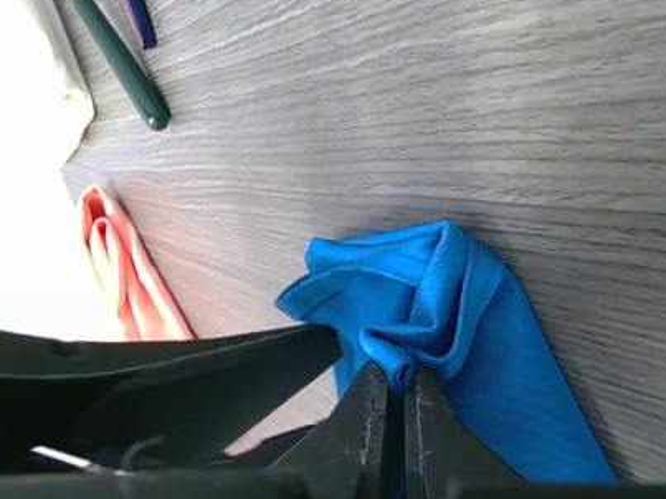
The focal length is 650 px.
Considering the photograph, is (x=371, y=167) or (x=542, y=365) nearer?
(x=542, y=365)

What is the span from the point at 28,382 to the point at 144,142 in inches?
9.49

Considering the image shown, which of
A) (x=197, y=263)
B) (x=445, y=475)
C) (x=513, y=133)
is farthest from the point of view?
(x=197, y=263)

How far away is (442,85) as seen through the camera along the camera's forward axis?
0.150 metres

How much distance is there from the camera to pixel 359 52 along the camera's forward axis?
0.572ft

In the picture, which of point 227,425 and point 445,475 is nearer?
point 445,475

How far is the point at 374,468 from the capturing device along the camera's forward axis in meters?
0.089

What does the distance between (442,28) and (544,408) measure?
88mm

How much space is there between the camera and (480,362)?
143 mm

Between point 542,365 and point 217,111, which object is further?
point 217,111

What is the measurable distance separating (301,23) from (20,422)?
13.2 centimetres

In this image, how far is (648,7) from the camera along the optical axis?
10.1 centimetres

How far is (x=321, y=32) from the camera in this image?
187mm

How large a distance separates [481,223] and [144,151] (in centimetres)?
28.1

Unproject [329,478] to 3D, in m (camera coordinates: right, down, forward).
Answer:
(0.000, 0.029, 0.081)

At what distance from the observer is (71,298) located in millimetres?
765

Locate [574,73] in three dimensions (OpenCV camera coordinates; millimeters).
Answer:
(44, -32, 117)

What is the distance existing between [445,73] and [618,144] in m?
0.048

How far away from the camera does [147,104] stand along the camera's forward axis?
1.056 feet

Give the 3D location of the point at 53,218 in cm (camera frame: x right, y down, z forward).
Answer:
(-30.0, -3.1, 74.5)

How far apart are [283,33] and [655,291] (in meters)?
0.138

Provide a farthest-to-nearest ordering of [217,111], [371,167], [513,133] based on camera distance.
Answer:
[217,111] > [371,167] > [513,133]

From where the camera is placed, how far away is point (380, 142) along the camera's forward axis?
7.08 inches
